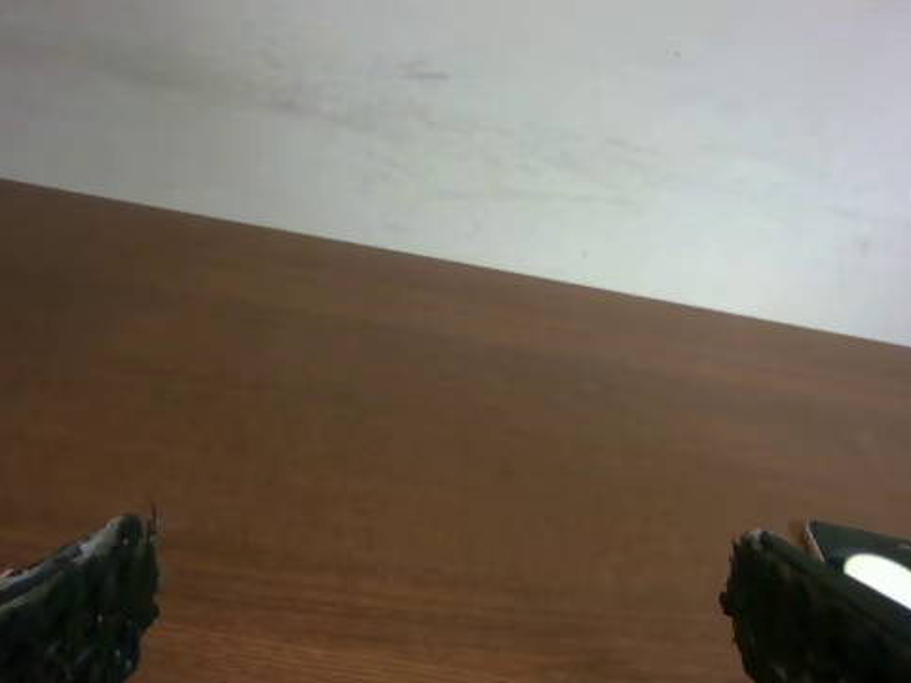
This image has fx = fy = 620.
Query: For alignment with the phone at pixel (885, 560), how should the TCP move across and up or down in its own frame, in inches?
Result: 10 in right, 8 in down
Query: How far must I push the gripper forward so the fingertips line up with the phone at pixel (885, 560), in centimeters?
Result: 19 cm
